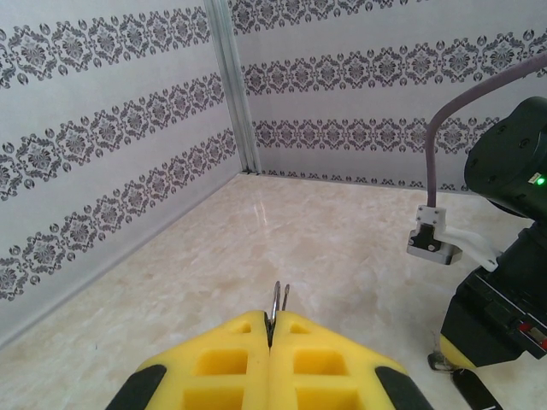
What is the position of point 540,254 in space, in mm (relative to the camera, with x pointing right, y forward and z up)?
(188, 229, -33)

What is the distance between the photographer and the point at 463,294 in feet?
0.903

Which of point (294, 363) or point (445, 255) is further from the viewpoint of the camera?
point (445, 255)

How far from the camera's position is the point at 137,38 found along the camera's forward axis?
0.603m

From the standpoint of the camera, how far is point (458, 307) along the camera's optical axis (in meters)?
0.276

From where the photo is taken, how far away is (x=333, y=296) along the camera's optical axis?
1.396 ft

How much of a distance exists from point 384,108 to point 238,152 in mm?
380

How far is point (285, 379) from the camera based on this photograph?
0.197 ft

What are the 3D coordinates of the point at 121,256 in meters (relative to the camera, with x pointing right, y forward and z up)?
(-0.268, 0.615, -0.090)

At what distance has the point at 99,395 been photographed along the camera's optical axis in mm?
359

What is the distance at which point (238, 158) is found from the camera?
0.883 meters

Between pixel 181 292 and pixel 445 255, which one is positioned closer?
pixel 445 255

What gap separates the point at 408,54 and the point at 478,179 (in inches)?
18.03

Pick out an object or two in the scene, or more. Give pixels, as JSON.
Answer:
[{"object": "keyring", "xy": [276, 299]}]

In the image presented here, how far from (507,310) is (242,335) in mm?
245

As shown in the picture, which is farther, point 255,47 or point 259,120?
point 259,120

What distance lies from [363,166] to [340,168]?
0.184 ft

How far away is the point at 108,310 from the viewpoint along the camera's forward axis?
0.479 metres
